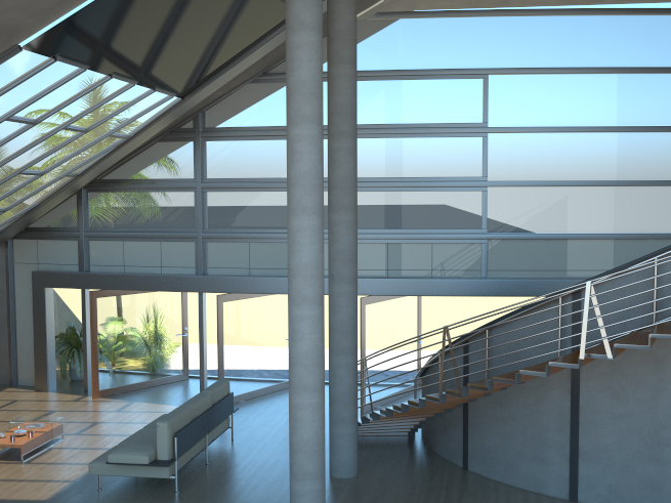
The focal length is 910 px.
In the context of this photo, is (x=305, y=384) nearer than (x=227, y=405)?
Yes

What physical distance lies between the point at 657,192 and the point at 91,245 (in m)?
10.1

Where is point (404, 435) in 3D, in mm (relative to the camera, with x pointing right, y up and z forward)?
(1051, -2821, 13824)

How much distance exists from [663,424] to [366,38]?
325 inches

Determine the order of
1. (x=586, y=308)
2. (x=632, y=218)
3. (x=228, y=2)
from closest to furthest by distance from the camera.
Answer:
(x=586, y=308) < (x=228, y=2) < (x=632, y=218)

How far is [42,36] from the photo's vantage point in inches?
381

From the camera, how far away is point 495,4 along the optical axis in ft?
54.4

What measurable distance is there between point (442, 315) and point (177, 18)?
18.3m

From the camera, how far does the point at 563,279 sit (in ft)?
49.2

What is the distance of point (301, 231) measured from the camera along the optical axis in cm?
928

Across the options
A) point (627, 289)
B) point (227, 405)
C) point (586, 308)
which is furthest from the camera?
point (227, 405)

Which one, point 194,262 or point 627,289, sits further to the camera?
point 194,262

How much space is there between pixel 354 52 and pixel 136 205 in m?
6.56

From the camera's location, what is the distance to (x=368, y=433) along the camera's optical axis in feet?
45.3

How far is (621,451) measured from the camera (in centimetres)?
1041

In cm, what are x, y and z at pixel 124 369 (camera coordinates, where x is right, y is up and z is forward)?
(-395, -221, 1702)

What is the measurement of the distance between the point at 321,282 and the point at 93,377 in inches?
335

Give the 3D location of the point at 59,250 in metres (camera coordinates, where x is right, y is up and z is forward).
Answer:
(-5.18, 0.02, 17.17)

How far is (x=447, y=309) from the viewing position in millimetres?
29311

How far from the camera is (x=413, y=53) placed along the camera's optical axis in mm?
15286

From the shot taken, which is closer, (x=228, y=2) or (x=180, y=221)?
(x=228, y=2)

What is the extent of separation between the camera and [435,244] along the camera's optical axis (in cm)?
1541

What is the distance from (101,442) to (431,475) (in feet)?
16.7
